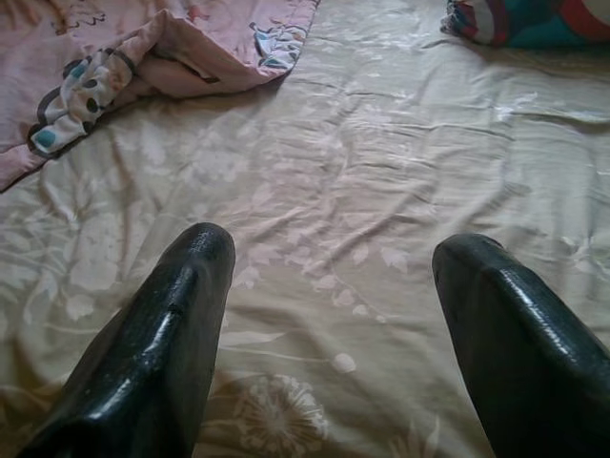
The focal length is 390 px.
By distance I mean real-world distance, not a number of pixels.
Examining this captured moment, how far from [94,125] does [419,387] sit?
0.576m

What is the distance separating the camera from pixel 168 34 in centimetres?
61.2

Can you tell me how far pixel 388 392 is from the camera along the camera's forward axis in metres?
0.360

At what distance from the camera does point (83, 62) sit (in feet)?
1.945

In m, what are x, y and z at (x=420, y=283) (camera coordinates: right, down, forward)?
(0.136, 0.062, 0.441)

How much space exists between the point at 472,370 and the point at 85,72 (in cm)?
67.6

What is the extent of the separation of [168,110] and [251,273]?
13.94 inches

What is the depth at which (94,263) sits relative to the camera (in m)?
0.430

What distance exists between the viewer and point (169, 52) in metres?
0.627

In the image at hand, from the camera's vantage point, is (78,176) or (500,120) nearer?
(78,176)

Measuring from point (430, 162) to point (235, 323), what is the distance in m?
0.391

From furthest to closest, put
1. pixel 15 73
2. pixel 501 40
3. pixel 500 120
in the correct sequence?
pixel 501 40
pixel 500 120
pixel 15 73

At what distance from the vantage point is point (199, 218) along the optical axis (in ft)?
1.595

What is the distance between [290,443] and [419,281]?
8.72 inches

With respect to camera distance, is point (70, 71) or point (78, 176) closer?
point (78, 176)

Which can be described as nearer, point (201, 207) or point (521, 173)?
point (201, 207)

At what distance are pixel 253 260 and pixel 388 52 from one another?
627mm

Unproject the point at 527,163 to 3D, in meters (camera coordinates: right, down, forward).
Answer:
(0.365, -0.109, 0.614)

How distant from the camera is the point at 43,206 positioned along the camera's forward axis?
0.479 m

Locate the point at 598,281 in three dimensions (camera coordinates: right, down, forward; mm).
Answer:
(358, 61, 456)

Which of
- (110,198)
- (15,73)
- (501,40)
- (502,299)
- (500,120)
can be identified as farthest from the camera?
(501,40)

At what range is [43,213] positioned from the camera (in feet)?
1.547

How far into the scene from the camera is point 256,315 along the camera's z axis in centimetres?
40.3
